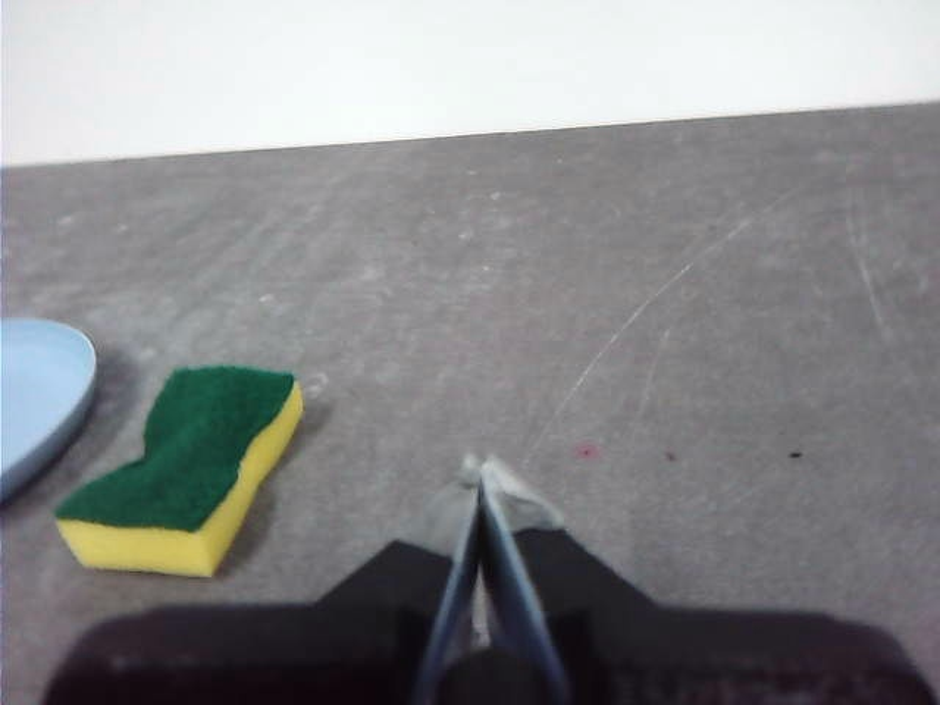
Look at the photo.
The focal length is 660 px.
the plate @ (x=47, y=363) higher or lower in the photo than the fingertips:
higher
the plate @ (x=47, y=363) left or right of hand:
left
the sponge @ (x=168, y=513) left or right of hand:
left
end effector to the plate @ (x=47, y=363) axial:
26 cm
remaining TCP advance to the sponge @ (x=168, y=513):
11 cm
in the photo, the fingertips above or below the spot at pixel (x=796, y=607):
above
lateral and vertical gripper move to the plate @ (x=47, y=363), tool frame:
left: 26 cm; down: 8 cm
